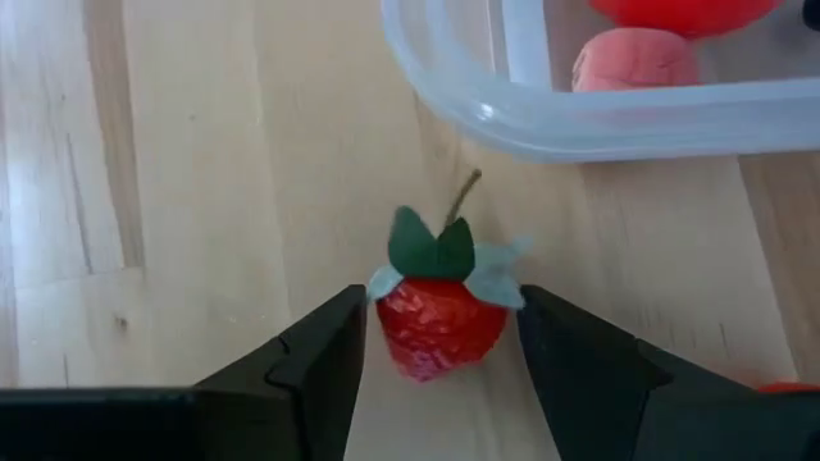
Relative to where the gripper currently aims, the toy strawberry at column 442, row 292 lies 3 mm left and 10 mm up.
The toy strawberry at column 442, row 292 sits 96 mm from the camera.
